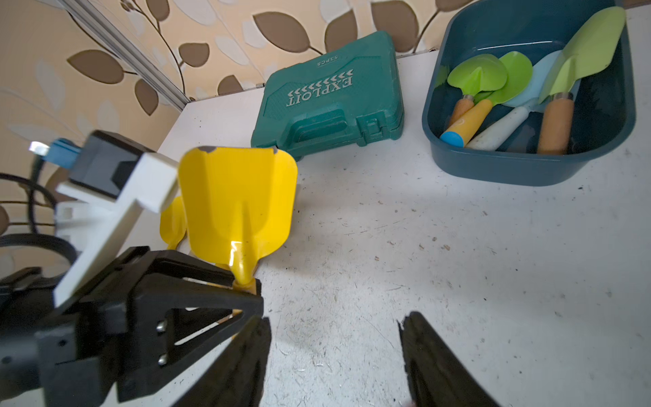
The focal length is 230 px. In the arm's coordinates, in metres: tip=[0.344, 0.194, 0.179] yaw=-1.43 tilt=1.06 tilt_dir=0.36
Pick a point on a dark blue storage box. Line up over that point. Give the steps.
Dark blue storage box: at (493, 169)
Going straight down, the gripper lands at: (391, 342)
Error right in the picture: about 0.124 m
Error up in the picture: about 0.141 m
Picture right, in the arm's axes = (cos(yaw), sin(yaw)) = (cos(-1.43), sin(-1.43)) = (0.140, -0.990)
Picture up, in the arm's axes = (-sin(yaw), cos(yaw)) = (0.990, 0.140)
Move = error right * picture right + error up * picture up = 0.124 * (0.140, -0.990) + 0.141 * (0.990, 0.140) = (0.157, -0.103) m
New position = tip + move = (0.344, 0.194) + (0.157, -0.103) = (0.501, 0.091) m
Distance to move = sqrt(0.157^2 + (-0.103)^2) = 0.188 m
Lined up to begin with (within 0.02 m)? 0.188 >= 0.02, so no
